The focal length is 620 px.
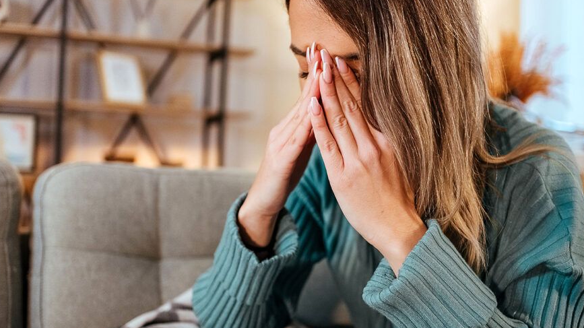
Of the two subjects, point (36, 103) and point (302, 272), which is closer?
point (302, 272)

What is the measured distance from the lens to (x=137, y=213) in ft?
4.06

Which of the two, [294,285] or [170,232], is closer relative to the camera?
[294,285]

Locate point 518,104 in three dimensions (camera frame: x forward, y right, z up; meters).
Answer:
(2.63, 0.98, 0.26)

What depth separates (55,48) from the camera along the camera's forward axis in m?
3.48

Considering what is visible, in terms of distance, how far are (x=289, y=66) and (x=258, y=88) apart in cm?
24

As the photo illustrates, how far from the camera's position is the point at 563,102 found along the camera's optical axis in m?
2.90

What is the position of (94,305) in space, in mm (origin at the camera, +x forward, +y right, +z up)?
(1143, -364, -261)

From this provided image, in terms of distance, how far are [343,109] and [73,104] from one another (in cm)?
276

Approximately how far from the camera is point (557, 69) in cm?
296

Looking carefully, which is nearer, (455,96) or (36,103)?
(455,96)

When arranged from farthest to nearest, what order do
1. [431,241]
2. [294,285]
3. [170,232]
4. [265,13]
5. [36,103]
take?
[265,13]
[36,103]
[170,232]
[294,285]
[431,241]

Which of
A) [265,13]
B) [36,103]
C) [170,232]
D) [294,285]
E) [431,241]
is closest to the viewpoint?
[431,241]

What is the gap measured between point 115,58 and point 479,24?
292cm

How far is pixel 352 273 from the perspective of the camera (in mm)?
1084

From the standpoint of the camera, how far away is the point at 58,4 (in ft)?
11.4

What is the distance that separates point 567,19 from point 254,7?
180cm

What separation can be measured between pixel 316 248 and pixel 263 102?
9.18 feet

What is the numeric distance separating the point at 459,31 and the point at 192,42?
292cm

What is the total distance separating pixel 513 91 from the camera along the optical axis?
260 centimetres

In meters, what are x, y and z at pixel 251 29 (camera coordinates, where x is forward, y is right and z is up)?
(3.83, -0.25, 0.83)

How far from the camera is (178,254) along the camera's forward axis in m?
1.27

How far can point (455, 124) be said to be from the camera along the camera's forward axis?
811 millimetres
